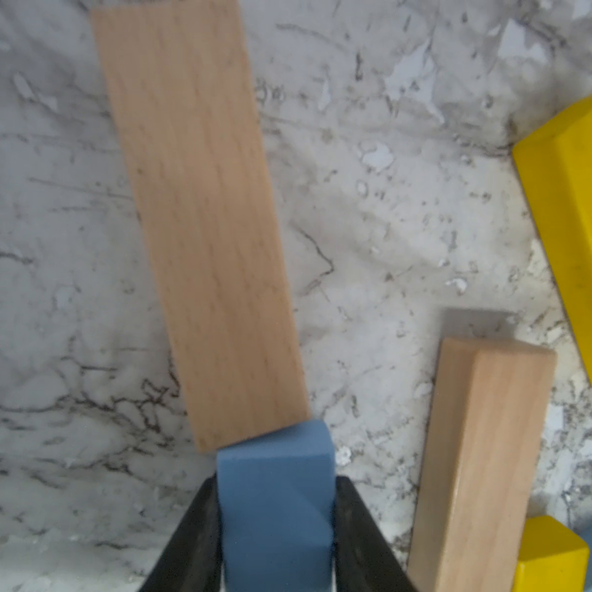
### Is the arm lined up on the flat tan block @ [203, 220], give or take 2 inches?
Nope

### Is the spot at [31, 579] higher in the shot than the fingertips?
Nope

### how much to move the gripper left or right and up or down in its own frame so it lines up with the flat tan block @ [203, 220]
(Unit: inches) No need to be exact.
left by 1; up by 3

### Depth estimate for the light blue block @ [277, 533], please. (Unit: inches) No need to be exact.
3

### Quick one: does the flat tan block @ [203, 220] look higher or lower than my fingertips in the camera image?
Higher

